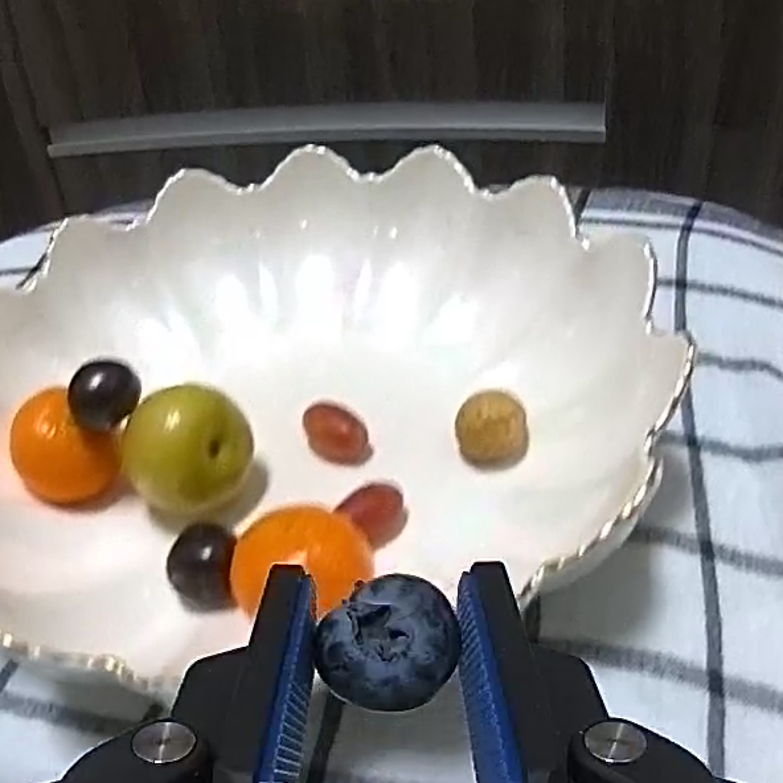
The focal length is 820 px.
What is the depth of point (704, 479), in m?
0.29
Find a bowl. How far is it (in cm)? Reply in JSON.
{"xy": [406, 288], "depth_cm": 37.7}
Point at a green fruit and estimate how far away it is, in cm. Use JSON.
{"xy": [185, 438], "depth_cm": 27.6}
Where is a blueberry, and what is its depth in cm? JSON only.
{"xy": [390, 647], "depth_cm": 11.1}
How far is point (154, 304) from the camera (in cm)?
37.7
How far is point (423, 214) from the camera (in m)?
0.38
